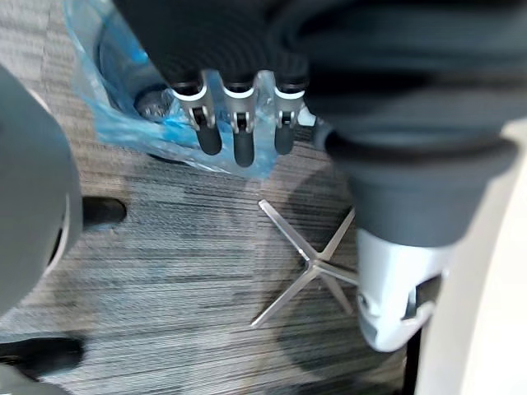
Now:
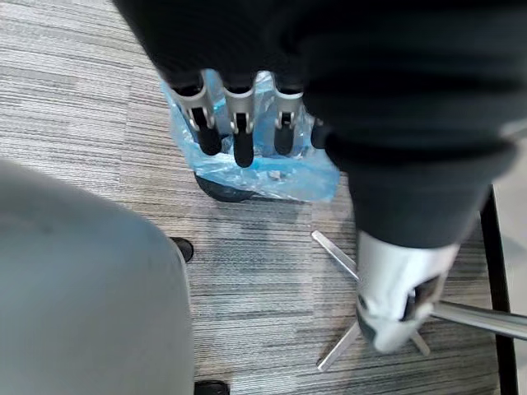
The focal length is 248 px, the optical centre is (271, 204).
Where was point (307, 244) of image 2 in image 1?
[253, 213]
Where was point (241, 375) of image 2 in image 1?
[175, 333]
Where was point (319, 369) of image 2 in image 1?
[253, 327]
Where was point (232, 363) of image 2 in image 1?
[166, 323]
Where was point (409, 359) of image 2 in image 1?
[334, 317]
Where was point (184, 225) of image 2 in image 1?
[116, 184]
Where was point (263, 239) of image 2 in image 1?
[208, 205]
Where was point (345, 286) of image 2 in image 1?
[286, 254]
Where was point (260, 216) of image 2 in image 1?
[206, 180]
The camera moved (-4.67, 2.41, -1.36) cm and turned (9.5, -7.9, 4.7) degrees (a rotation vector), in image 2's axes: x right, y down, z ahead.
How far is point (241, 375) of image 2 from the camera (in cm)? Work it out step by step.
Match in image 1: (175, 333)
Lens distortion: small
With the camera's turn undone = (175, 333) rotated by (-9.5, 7.9, -4.7) degrees = (218, 390)
Parallax in x = 218 - 241 = -23 px
Pixels from centre = 218 - 271 = -53 px
Depth = (focal length * move right - pixels from centre * move ahead) / parallax = (248 * (-4.67) - (-53) * (-1.36)) / (-23) = (-1158.16 - 72.08) / (-23) = -1230.24 / (-23) = 53.5 cm
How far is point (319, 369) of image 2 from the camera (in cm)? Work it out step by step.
Match in image 1: (253, 327)
Lens distortion: small
With the camera's turn undone = (253, 327) rotated by (-9.5, 7.9, -4.7) degrees = (300, 384)
Parallax in x = 300 - 319 = -19 px
Pixels from centre = 300 - 271 = 29 px
Depth = (focal length * move right - pixels from centre * move ahead) / parallax = (248 * (-4.67) - 29 * (-1.36)) / (-19) = (-1158.16 - (-39.44)) / (-19) = -1118.72 / (-19) = 58.9 cm
